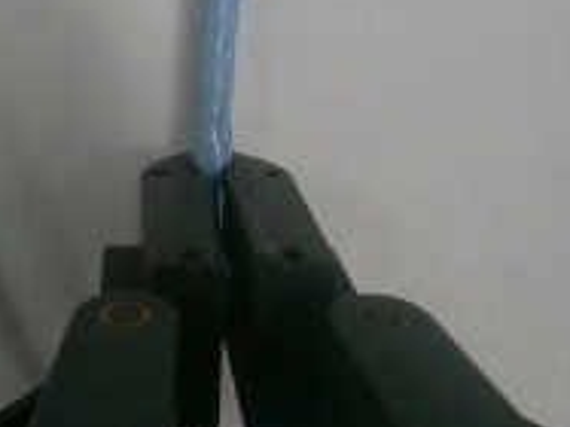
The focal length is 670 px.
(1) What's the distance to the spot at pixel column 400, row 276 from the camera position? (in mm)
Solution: 126 mm
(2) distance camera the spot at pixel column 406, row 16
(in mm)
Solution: 115 mm
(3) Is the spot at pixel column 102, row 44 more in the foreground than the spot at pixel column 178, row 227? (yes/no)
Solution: No
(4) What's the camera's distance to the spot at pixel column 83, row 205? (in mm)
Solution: 110 mm
